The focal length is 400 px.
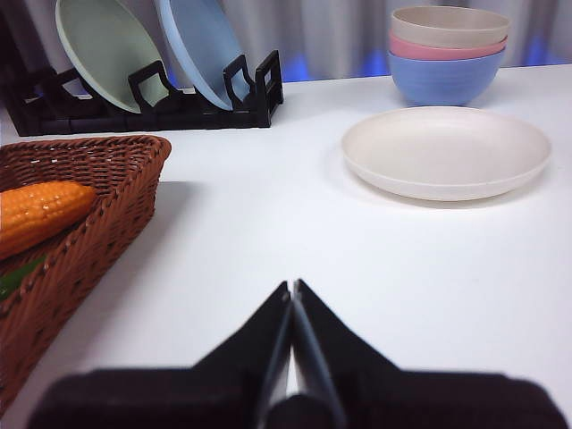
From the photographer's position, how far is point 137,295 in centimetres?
29.7

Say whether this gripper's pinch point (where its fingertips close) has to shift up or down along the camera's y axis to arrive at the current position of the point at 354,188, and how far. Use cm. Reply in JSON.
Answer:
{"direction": "up", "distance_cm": 5.5}

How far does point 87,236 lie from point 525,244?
308 millimetres

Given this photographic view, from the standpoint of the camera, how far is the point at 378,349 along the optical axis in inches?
9.38

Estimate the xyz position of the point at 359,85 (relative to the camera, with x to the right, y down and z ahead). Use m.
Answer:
(0.115, -0.221, 0.696)

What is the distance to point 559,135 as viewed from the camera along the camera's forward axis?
0.456 metres

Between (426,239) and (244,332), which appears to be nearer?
(244,332)

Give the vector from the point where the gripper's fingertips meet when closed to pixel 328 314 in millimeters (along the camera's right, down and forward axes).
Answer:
(8, -4, -19)

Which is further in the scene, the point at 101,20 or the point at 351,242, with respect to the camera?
the point at 101,20

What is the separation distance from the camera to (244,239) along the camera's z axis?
34.5 cm

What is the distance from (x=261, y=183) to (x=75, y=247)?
8.38 inches

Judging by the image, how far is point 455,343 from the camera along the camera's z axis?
23.7 cm

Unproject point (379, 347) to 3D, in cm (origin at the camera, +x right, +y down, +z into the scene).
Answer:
(5.1, 7.9, 23.9)

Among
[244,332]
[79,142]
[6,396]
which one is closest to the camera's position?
[244,332]

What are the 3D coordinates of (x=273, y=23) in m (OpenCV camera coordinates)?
(-0.035, -0.331, 0.705)

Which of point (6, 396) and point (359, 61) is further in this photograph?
point (359, 61)

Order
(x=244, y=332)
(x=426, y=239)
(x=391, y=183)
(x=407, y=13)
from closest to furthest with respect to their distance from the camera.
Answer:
(x=244, y=332)
(x=426, y=239)
(x=391, y=183)
(x=407, y=13)

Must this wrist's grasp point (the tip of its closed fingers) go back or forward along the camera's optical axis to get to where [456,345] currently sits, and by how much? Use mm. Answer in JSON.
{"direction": "forward", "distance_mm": 112}

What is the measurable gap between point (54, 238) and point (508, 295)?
1.149ft

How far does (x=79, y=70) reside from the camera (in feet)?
1.703

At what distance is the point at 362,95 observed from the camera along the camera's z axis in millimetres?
650

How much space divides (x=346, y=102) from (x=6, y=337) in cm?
53.7

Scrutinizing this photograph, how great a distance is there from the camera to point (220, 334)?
25.9 centimetres

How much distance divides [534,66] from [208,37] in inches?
21.30

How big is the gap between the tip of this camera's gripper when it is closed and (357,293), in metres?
0.162

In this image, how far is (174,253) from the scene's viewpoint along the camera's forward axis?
0.336 meters

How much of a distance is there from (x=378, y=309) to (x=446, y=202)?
147 mm
